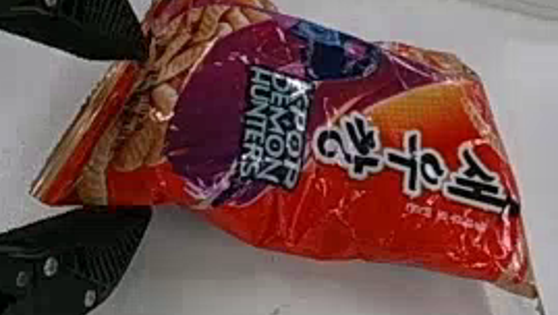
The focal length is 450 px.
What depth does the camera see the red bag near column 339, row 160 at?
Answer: About 7.8in.
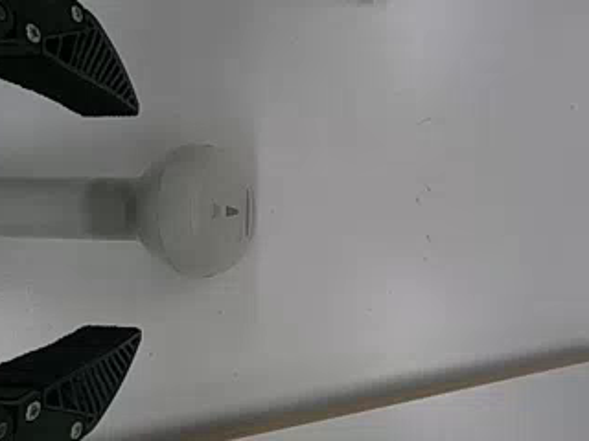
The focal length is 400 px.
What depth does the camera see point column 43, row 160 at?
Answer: About 8.6in.
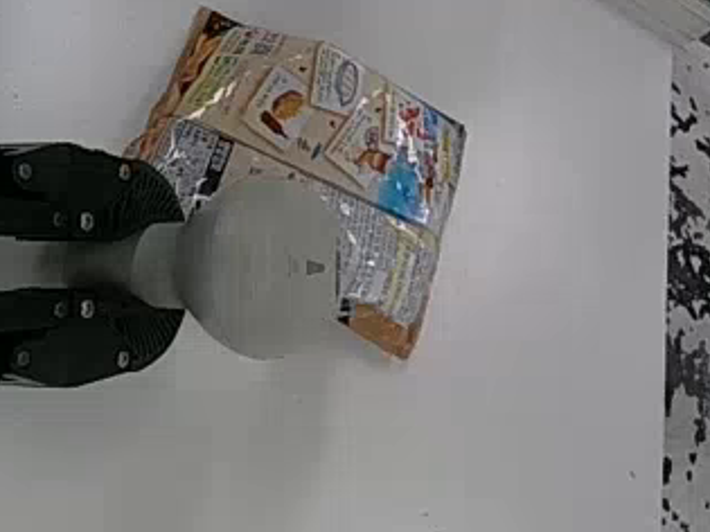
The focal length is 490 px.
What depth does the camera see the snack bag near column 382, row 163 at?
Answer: About 11.4in.
